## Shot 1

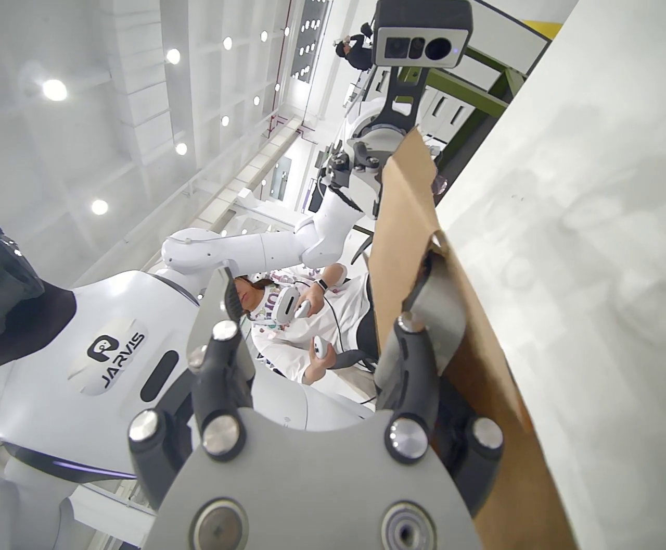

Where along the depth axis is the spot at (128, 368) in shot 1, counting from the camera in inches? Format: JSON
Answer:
{"estimate_in": 11.7}
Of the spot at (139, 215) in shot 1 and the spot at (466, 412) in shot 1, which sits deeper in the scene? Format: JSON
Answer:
{"estimate": "spot at (139, 215) in shot 1"}
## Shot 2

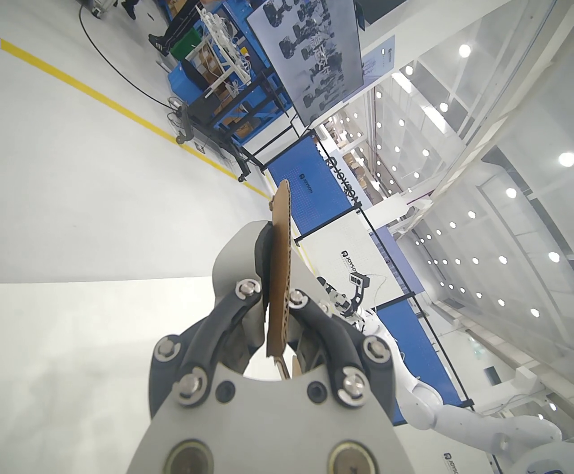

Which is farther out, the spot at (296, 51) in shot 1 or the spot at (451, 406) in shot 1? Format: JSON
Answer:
{"estimate": "spot at (296, 51) in shot 1"}
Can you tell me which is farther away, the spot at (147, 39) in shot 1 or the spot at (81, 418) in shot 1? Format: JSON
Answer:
{"estimate": "spot at (147, 39) in shot 1"}
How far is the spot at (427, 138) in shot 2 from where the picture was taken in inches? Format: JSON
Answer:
{"estimate_in": 182.9}
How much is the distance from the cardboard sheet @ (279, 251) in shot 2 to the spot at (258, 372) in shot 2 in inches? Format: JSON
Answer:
{"estimate_in": 19.8}
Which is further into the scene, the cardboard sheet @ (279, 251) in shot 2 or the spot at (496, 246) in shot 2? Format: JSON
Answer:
{"estimate": "spot at (496, 246) in shot 2"}
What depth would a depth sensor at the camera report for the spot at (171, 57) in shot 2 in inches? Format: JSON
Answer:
{"estimate_in": 112.8}
